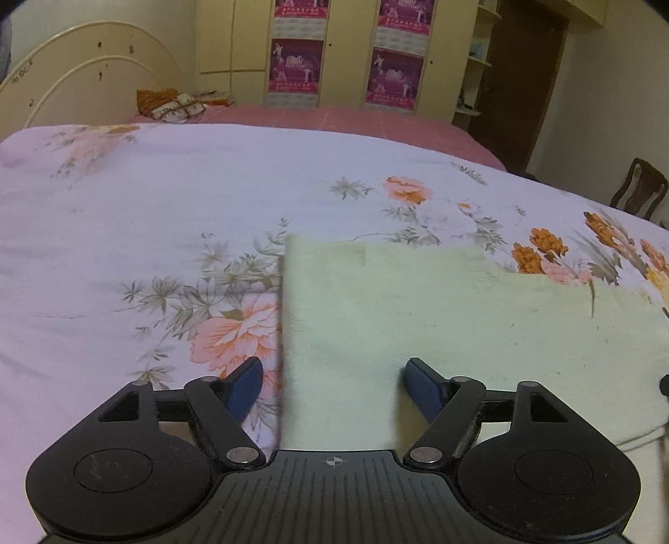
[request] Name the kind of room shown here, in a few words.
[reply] A bedroom
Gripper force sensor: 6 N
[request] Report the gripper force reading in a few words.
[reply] 6 N
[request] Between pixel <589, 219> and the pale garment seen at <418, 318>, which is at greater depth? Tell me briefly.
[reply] Pixel <589, 219>, by depth.
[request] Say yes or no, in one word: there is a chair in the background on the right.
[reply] Yes
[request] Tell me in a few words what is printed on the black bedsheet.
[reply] The sheet is white, with printed flowers.
